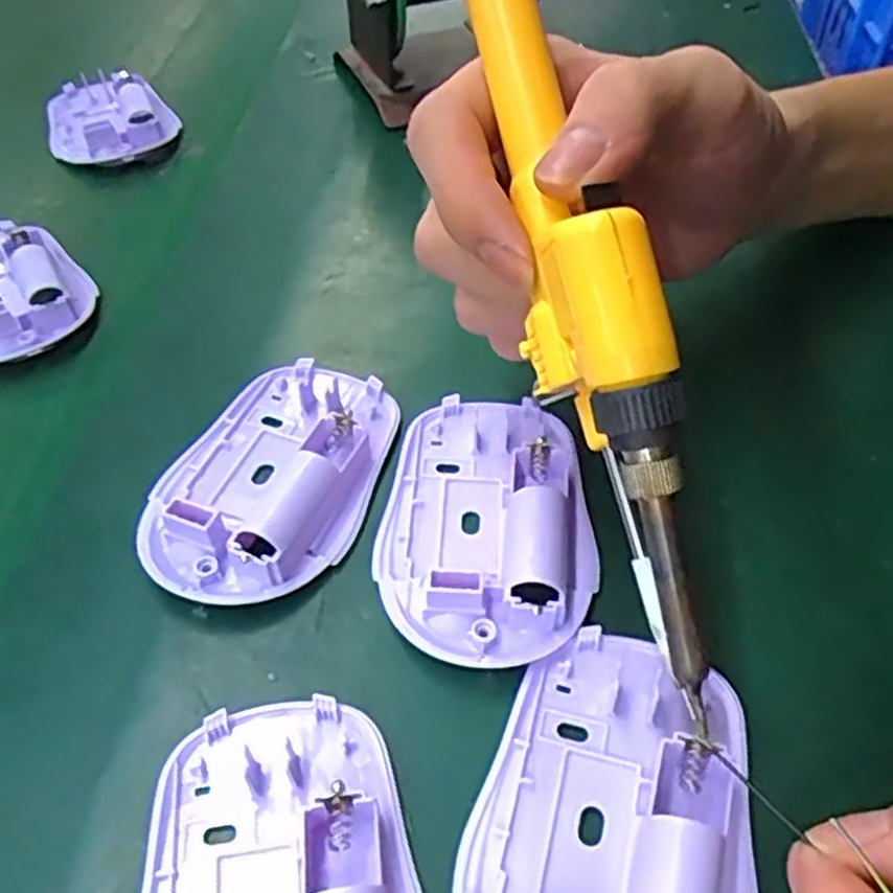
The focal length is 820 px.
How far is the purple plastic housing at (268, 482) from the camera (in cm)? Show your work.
Edge pixels: (381, 382), (175, 596)
True size ≈ 9.1 cm
Size in pixels = √((381 − 175)² + (596 − 382)²) = 297 px
Depth = focal length × true size ÷ size in pixels = 820 × 9.1 ÷ 297 = 25.1 cm
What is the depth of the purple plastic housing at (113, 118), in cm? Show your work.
Edge pixels: (47, 122), (182, 122)
True size ≈ 7.0 cm
Size in pixels = 182 − 47 = 135 px
Depth = focal length × true size ÷ size in pixels = 820 × 7.0 ÷ 135 = 42.5 cm
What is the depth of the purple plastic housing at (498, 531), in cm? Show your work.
Edge pixels: (484, 402), (484, 670)
True size ≈ 7.8 cm
Size in pixels = 670 − 402 = 268 px
Depth = focal length × true size ÷ size in pixels = 820 × 7.8 ÷ 268 = 23.9 cm
